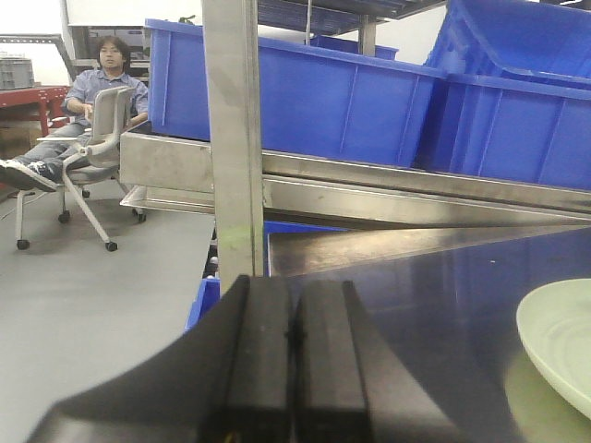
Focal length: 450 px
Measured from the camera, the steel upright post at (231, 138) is 0.565 metres away.
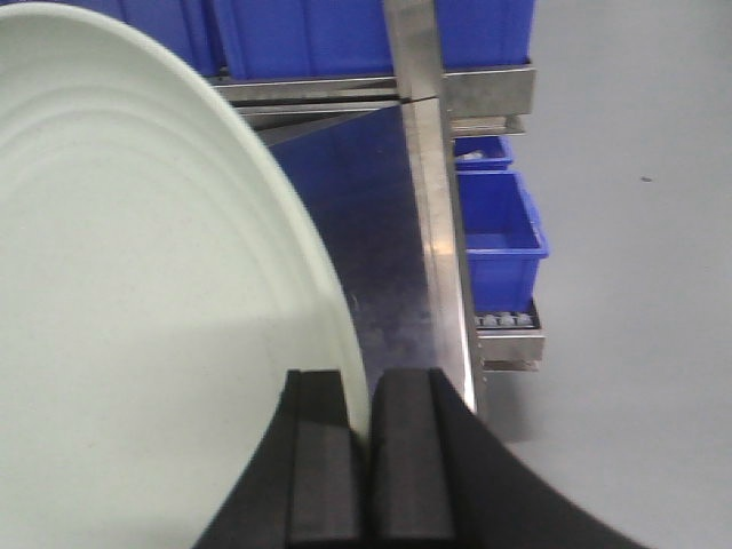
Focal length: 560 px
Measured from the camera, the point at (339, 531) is 0.074 metres away.
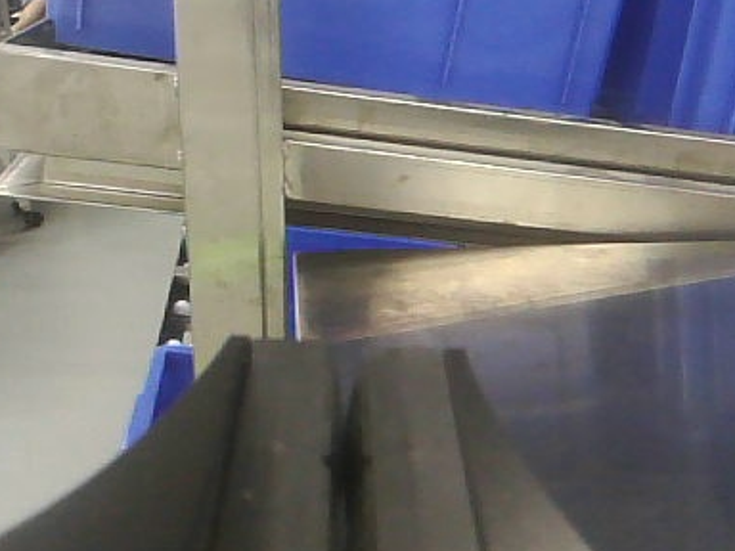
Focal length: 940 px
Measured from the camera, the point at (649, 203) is 0.645 metres away.
